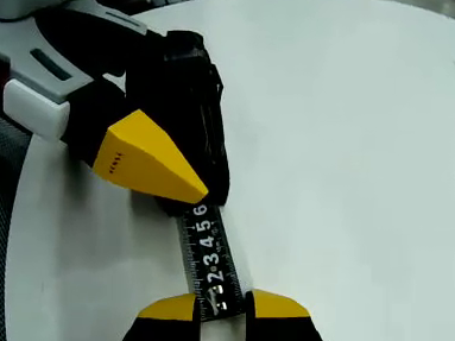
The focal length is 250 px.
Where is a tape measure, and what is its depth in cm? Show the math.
Pixel: (209, 264)
Endpoints: (185, 269), (231, 256)
Size in the image = sqrt((231 - 185)^2 + (269 - 256)^2) = 48 px
Actual size ≈ 2.6 cm
Distance = focal length * actual size / size in the image = 250 * 2.6 / 48 = 13.5 cm
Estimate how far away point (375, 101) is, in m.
0.203
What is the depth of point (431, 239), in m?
0.128
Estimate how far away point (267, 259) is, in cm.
13.6
